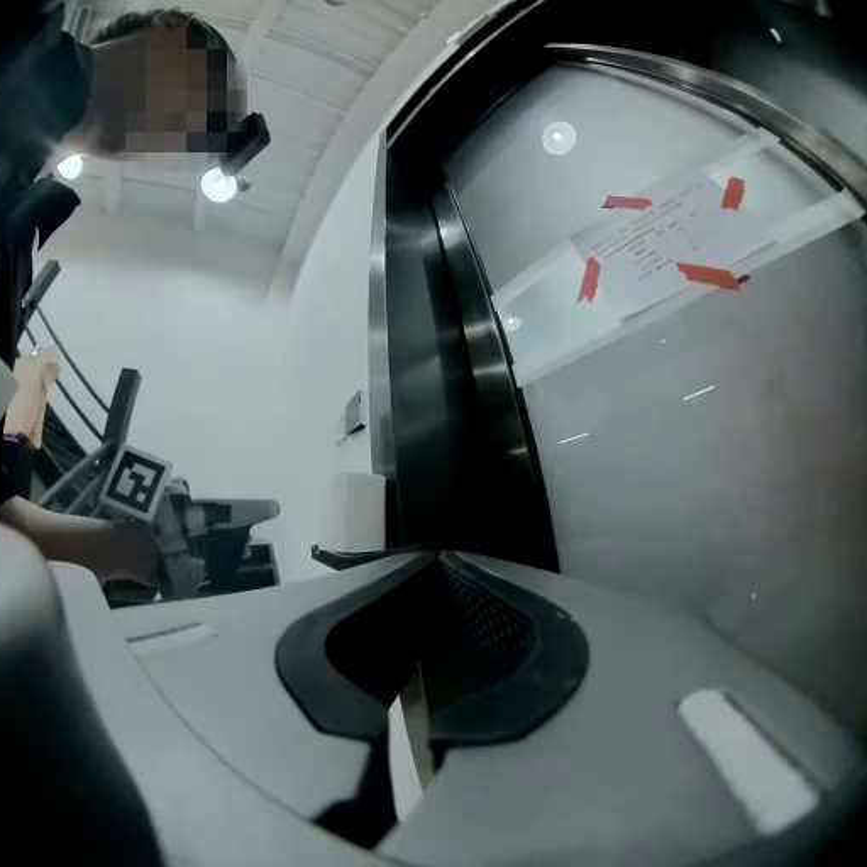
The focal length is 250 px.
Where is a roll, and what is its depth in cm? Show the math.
Pixel: (356, 510)
Endpoints: (324, 513), (385, 513)
Apparent size = 385 - 324 = 61 px
True size ≈ 7.9 cm
Distance from the camera = focal length · true size / apparent size = 250 · 7.9 / 61 = 32.4 cm
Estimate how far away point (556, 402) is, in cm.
41.8
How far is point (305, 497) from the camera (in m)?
0.937
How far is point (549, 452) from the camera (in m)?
0.420
